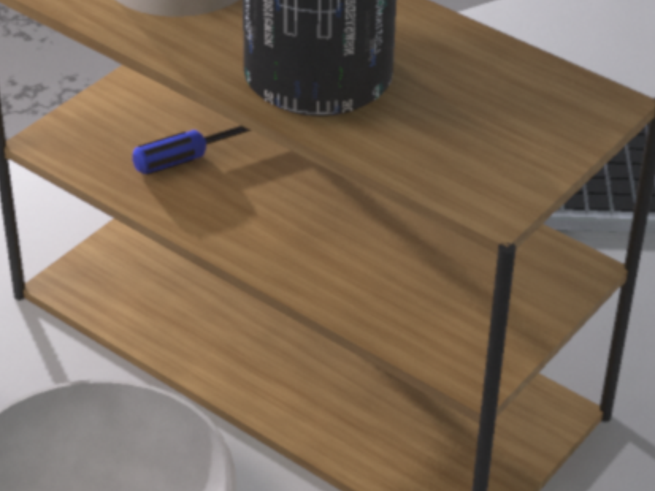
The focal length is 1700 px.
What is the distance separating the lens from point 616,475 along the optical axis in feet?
3.673

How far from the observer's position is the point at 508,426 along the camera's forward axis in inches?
44.85

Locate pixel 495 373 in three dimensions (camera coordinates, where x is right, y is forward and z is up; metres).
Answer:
(0.093, 0.938, -0.070)

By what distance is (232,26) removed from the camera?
1.026m

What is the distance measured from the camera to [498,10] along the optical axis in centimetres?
152.3

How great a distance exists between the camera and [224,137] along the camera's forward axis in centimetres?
113.9

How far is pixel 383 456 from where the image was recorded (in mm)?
1118

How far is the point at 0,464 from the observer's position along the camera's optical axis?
1092 millimetres

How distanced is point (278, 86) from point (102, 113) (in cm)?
25.9

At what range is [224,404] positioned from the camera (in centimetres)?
115.1

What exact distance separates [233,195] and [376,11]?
228mm

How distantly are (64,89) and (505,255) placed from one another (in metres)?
2.158

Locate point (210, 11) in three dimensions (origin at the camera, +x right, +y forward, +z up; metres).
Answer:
(-0.071, 1.036, 0.142)
